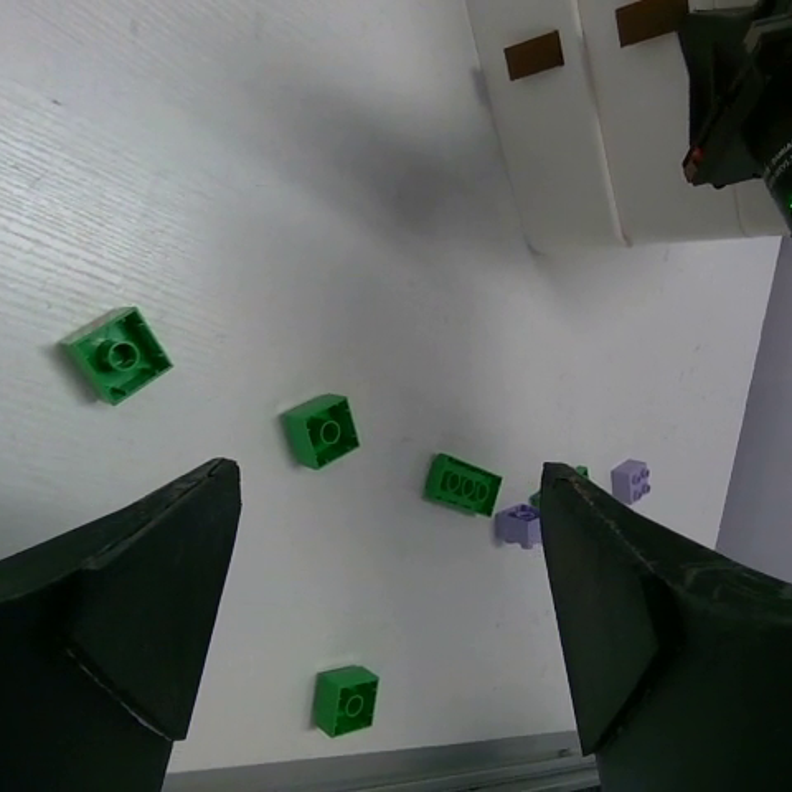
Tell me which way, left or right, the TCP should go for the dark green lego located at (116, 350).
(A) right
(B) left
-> B
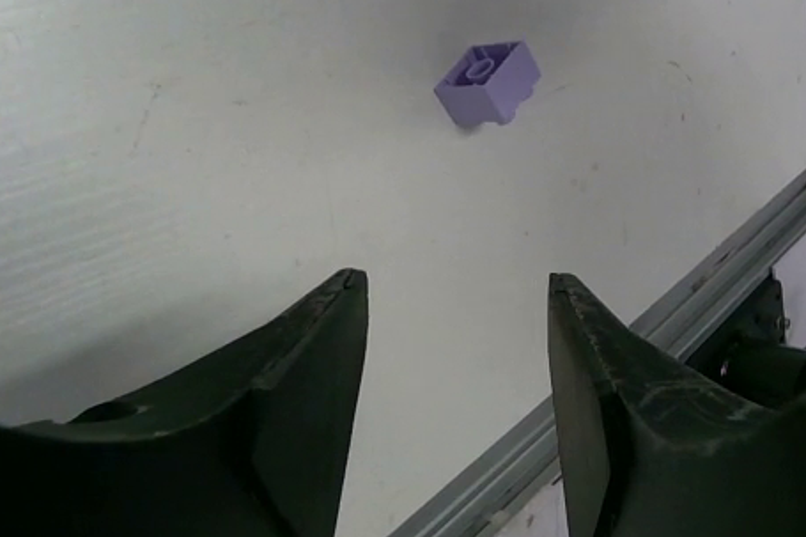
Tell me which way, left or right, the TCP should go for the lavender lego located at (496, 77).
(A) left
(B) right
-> B
